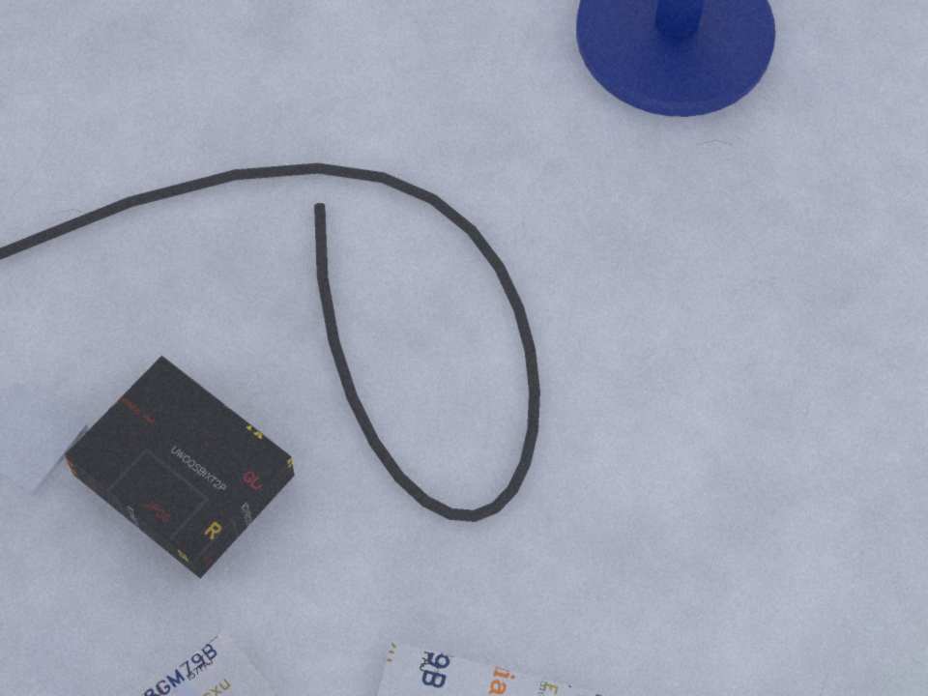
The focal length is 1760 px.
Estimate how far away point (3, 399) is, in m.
0.971
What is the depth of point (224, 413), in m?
0.944
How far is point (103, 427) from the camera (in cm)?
93.9
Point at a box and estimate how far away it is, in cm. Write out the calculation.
Position in the image: (180, 466)
Endpoints: (110, 407), (252, 522)
Apparent size = sqrt((252 - 110)**2 + (522 - 407)**2) = 183 px
True size ~ 9.8 cm
Distance = focal length * true size / apparent size = 1760 * 9.8 / 183 = 94.3 cm
